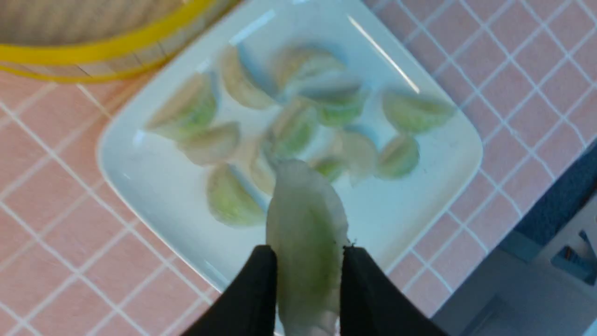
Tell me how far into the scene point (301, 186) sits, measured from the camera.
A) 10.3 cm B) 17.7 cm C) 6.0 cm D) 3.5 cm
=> A
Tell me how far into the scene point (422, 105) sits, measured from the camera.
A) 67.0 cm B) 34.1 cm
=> B
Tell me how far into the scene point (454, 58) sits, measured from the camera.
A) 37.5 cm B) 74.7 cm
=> A
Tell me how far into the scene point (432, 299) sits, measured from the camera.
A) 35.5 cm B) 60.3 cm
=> A
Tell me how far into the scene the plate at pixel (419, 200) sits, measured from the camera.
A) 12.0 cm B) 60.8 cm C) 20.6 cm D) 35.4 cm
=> D
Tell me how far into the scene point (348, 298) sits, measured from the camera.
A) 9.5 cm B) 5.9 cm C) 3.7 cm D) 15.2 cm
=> A
